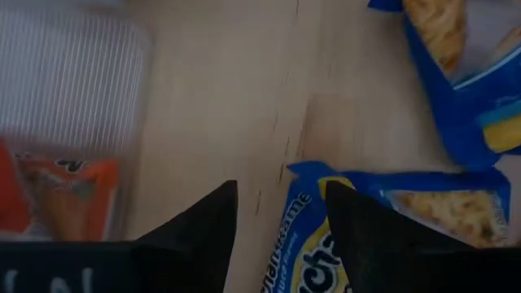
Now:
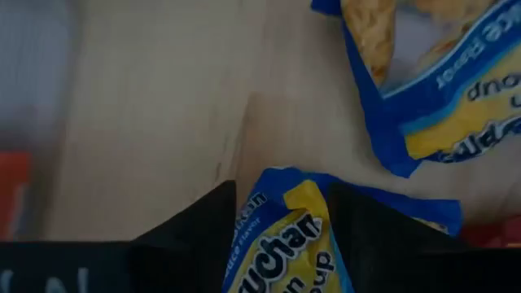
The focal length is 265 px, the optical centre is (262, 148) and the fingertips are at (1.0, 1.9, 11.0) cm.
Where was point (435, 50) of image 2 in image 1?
[517, 32]
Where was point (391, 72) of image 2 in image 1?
[465, 62]
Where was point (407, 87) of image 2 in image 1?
[483, 75]
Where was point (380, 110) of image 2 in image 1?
[452, 102]
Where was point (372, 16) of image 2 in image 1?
[439, 6]
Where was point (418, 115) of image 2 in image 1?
[498, 104]
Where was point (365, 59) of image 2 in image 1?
[431, 52]
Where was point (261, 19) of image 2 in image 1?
[317, 23]
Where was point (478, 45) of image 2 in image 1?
out of view
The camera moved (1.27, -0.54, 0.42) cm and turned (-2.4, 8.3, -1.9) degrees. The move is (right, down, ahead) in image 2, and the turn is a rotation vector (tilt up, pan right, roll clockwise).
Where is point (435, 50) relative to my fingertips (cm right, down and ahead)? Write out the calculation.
Match in image 1: (517, 32)
Lens distortion: small
Corrected for the turn = (517, 32) rotated by (2.4, -8.3, 1.9) degrees = (459, 40)
Disparity in x = 459 - 435 = 24 px
Pixels from centre = 459 - 262 = 197 px
Depth = (focal length * move right - pixels from centre * move ahead) / disparity = (265 * 1.27 - 197 * 0.42) / 24 = (336.55 - 82.74) / 24 = 253.81 / 24 = 10.6 cm
Right of the camera = (x - centre x) * depth / focal length = (435 - 262) * 10.6 / 265 = 6.9 cm
Down from the camera = (y - centre y) * depth / focal length = (50 - 148) * 10.6 / 265 = -3.9 cm
From the fingertips = (right, down, depth) - fingertips = (6.9, -3.9, 10.6) - (1.0, 1.9, 11.0) = (5.9, -5.8, -0.4) cm
If I closed now, would that point be between the fingertips? no
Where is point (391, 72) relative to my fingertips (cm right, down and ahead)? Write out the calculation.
Match in image 1: (465, 62)
Lens distortion: small
Corrected for the turn = (465, 62) rotated by (2.4, -8.3, 1.9) degrees = (415, 64)
Disparity in x = 415 - 391 = 24 px
Pixels from centre = 415 - 262 = 153 px
Depth = (focal length * move right - pixels from centre * move ahead) / disparity = (265 * 1.27 - 153 * 0.42) / 24 = (336.55 - 64.26) / 24 = 272.29 / 24 = 11.3 cm
Right of the camera = (x - centre x) * depth / focal length = (391 - 262) * 11.3 / 265 = 5.5 cm
Down from the camera = (y - centre y) * depth / focal length = (72 - 148) * 11.3 / 265 = -3.2 cm
From the fingertips = (right, down, depth) - fingertips = (5.5, -3.2, 11.3) - (1.0, 1.9, 11.0) = (4.5, -5.1, 0.3) cm
If I closed now, would that point be between the fingertips? no
